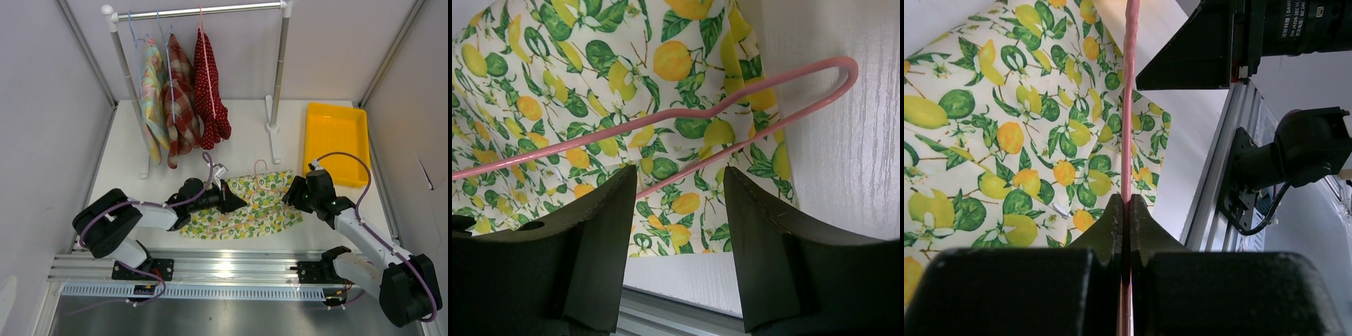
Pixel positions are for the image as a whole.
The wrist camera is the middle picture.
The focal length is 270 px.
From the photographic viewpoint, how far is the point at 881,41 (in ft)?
0.48

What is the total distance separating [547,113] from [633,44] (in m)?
0.09

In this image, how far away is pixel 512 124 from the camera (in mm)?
217

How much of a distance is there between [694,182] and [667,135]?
0.131 feet

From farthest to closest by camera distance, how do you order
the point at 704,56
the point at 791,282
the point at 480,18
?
the point at 480,18 > the point at 704,56 > the point at 791,282

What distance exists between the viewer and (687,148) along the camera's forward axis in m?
0.18

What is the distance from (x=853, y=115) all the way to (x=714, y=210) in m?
0.10

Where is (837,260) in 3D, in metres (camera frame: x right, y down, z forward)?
(0.028, 0.016, 0.048)

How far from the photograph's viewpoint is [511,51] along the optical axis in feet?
0.60

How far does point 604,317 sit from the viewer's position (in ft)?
0.33

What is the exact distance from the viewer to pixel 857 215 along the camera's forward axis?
0.17m

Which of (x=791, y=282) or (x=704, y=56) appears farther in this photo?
(x=704, y=56)

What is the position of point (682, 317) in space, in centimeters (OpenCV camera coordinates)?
(0.6, 13.3, 24.5)

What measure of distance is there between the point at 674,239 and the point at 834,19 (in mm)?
176

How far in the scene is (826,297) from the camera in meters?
0.05

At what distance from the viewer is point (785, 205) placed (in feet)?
0.32

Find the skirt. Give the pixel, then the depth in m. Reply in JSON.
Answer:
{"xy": [592, 91], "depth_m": 0.173}

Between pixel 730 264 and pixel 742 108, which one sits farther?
pixel 730 264
